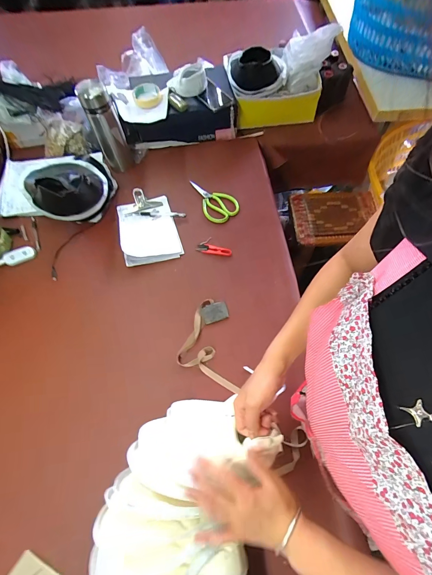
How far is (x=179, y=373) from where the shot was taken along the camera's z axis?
0.702m

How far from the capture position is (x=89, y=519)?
564 mm

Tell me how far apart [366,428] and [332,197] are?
3.402ft

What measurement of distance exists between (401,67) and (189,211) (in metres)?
0.858

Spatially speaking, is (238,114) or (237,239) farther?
(238,114)

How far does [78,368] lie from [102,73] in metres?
1.084

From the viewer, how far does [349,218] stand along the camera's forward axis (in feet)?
3.364

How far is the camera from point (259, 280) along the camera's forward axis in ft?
2.493

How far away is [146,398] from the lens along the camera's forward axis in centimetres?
70.4

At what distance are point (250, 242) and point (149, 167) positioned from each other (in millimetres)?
446

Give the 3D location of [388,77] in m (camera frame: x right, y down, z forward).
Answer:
(0.587, -0.697, 0.995)

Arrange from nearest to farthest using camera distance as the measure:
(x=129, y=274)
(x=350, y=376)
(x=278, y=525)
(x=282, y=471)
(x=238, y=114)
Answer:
(x=350, y=376), (x=278, y=525), (x=282, y=471), (x=129, y=274), (x=238, y=114)

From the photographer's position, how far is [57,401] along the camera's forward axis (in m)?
0.659

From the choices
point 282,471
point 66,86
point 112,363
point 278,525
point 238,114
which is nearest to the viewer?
point 278,525

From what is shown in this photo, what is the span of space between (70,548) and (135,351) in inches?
16.26

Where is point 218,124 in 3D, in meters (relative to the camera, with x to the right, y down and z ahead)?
(0.014, -0.501, 0.953)

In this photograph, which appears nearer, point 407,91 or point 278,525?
point 278,525

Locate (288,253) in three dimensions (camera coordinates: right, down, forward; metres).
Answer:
(0.209, -0.091, 0.804)

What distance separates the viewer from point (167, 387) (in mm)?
705

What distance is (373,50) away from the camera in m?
0.974

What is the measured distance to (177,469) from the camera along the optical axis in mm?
463

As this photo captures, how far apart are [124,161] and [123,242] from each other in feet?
1.078

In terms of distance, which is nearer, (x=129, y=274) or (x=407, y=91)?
(x=129, y=274)
